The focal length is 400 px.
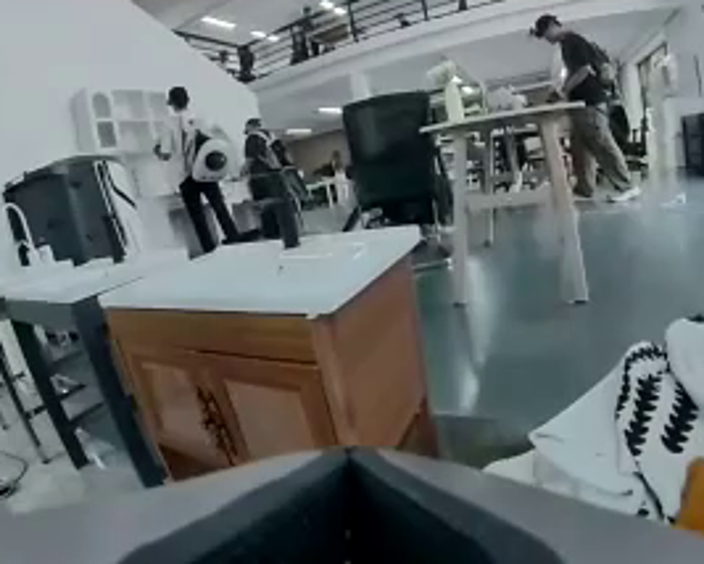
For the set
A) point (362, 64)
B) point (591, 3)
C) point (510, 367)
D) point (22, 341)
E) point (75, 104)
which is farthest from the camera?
point (362, 64)

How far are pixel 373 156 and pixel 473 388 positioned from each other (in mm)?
1503

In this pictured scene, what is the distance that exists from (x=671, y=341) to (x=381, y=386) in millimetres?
500

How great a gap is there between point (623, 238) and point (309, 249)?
2.136m

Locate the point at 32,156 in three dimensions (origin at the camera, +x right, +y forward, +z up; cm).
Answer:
(-270.5, 274.1, 102.4)

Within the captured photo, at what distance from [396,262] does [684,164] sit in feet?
21.553

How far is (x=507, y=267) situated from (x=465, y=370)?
1.062 m

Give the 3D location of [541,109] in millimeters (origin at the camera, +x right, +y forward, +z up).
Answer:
(657, 1224, 590)

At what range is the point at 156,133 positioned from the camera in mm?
3914

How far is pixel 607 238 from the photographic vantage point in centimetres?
219.9

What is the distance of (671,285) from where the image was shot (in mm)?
1371

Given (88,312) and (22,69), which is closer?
(88,312)

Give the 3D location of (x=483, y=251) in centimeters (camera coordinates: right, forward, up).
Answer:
(84.1, 246.4, 18.8)

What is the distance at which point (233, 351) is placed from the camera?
2.079ft

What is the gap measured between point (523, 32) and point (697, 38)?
263.6 centimetres

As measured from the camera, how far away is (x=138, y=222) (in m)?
2.540

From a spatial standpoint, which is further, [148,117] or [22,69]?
[148,117]

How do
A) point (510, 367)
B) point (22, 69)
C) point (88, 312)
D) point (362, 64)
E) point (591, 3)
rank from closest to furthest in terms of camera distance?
point (88, 312), point (510, 367), point (22, 69), point (591, 3), point (362, 64)

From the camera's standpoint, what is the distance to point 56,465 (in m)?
1.435

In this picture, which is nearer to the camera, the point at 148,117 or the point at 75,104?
the point at 75,104

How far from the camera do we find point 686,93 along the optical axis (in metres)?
4.646

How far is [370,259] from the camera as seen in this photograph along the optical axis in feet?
2.215

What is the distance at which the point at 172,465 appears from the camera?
0.875 m
